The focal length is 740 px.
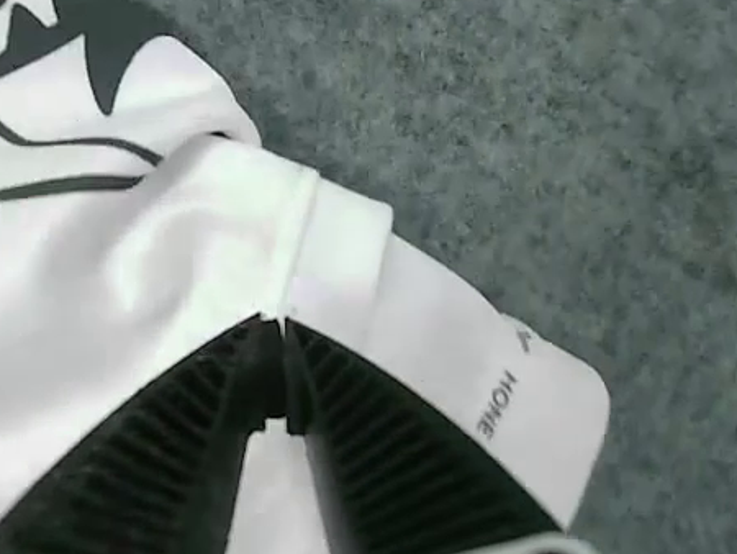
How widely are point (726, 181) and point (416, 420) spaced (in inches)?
5.55

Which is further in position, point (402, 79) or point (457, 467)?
point (402, 79)

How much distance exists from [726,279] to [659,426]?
4.5 cm

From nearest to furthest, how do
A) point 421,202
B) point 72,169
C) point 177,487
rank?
1. point 177,487
2. point 72,169
3. point 421,202

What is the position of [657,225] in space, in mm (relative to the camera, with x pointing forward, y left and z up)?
(203, -77, 14)

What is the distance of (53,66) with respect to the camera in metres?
0.147

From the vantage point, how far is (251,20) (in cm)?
16.8

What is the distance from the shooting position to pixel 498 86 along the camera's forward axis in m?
0.186

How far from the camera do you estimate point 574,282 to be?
0.199 m

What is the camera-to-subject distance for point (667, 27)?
0.642 ft

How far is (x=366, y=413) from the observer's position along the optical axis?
111 millimetres

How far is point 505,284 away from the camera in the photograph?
0.193m

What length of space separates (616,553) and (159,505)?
0.531 ft

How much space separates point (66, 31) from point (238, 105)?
0.038 metres

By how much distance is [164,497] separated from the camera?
9.2cm

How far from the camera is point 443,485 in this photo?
96 millimetres

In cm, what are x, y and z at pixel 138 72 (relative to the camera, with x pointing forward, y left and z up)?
(15.2, 4.8, 4.3)

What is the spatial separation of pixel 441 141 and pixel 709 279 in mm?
87

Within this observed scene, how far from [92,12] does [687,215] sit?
0.158 m

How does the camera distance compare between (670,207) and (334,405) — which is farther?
(670,207)

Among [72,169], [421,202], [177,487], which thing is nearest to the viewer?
[177,487]

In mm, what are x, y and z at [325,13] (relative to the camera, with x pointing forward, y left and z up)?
(172, 10, 62)

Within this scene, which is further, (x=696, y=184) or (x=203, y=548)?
(x=696, y=184)
